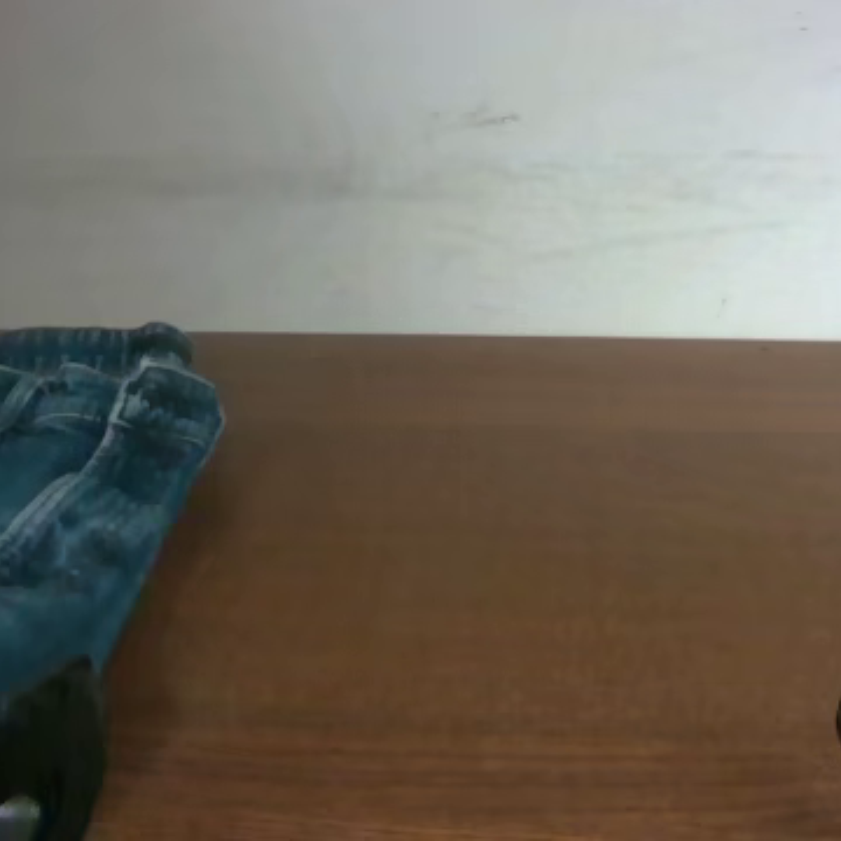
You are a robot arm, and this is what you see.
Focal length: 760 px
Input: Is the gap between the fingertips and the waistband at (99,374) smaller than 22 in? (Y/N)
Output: Y
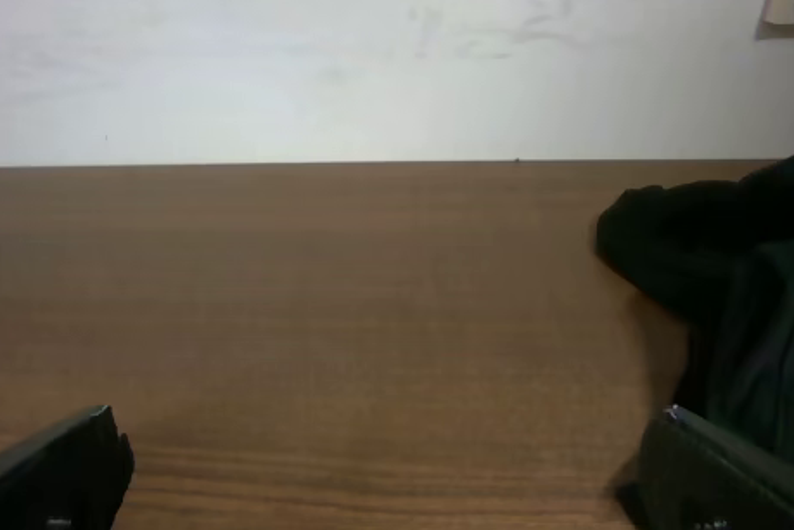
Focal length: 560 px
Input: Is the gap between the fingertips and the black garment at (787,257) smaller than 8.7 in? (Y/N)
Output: N
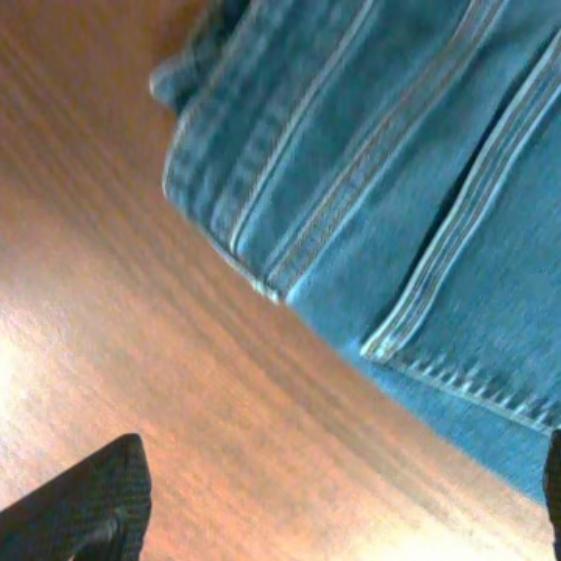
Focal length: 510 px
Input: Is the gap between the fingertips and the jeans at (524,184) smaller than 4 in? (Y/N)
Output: N
